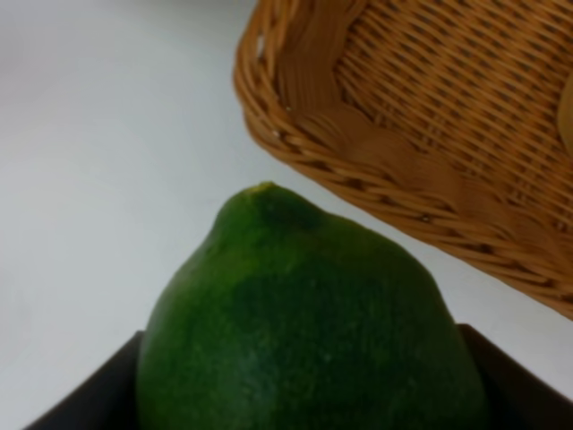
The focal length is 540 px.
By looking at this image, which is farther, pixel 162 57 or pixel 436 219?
pixel 162 57

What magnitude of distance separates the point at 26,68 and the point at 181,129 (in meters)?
0.080

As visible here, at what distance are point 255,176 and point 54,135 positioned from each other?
0.328 feet

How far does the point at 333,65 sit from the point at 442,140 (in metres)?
0.060

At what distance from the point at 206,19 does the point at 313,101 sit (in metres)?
0.081

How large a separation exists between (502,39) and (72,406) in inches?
9.01

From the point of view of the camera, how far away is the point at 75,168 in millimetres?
266

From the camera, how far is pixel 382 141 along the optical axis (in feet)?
0.760

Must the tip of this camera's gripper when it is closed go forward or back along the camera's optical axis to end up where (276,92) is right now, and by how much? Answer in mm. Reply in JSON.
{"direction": "forward", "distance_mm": 86}

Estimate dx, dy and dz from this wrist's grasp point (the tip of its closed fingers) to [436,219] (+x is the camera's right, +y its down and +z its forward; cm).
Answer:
(5.2, -3.0, 8.3)

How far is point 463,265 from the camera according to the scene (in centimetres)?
26.9

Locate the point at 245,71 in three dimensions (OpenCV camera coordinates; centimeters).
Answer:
(-1.5, -5.5, 20.0)

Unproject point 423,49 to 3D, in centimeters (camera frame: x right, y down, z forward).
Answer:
(6.2, -7.6, 24.5)

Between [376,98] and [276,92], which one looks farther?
[376,98]

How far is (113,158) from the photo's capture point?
26.6 cm

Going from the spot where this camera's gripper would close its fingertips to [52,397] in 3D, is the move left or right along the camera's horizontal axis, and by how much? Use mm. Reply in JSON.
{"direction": "left", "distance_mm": 45}

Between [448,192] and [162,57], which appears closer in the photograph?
[448,192]

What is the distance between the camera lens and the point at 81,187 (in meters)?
0.267

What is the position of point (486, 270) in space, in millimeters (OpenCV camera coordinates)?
(75, 19, 204)

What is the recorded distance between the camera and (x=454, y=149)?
0.807ft

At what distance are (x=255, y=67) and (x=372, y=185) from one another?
62mm

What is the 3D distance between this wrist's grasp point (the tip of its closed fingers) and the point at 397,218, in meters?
0.096

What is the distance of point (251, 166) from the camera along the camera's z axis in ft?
0.874

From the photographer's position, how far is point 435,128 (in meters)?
0.246

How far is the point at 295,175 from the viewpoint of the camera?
266 millimetres
